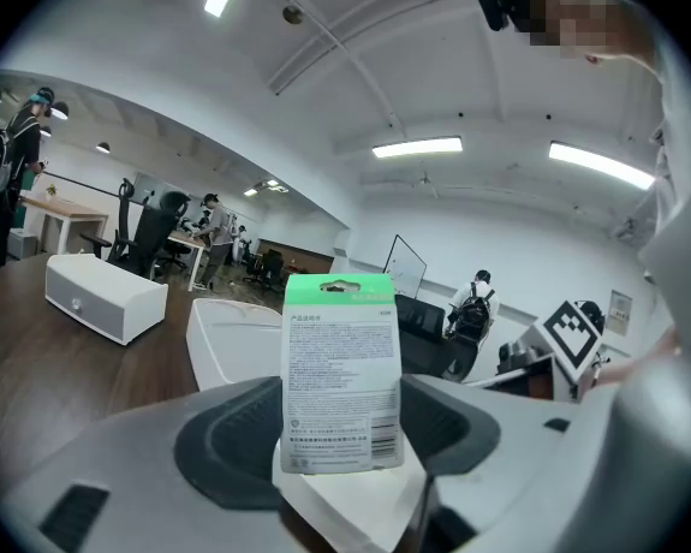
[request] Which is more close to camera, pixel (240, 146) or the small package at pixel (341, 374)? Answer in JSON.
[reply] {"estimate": "small package at pixel (341, 374)"}
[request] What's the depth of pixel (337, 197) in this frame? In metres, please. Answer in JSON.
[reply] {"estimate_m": 3.55}
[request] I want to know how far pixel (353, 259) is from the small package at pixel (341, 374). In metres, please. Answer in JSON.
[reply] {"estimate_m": 3.83}
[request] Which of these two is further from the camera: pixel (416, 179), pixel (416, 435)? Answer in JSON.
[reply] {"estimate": "pixel (416, 179)"}
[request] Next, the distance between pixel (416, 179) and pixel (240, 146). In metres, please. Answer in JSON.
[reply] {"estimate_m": 2.97}
